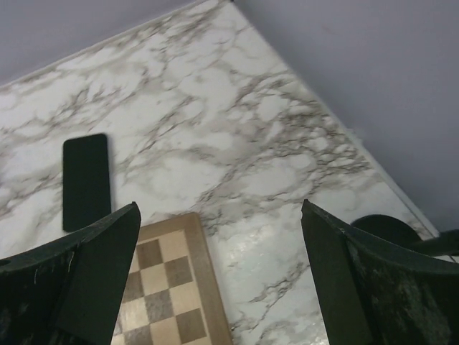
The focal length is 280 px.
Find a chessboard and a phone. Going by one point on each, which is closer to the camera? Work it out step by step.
Chessboard: pixel (171, 305), depth ≈ 32.7 cm
Phone: pixel (87, 201), depth ≈ 39.1 cm
Compare the depths: 32.7 < 39.1
Closer to the camera: chessboard
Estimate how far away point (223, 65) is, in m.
0.49
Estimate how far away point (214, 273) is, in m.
0.36
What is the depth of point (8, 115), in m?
0.46
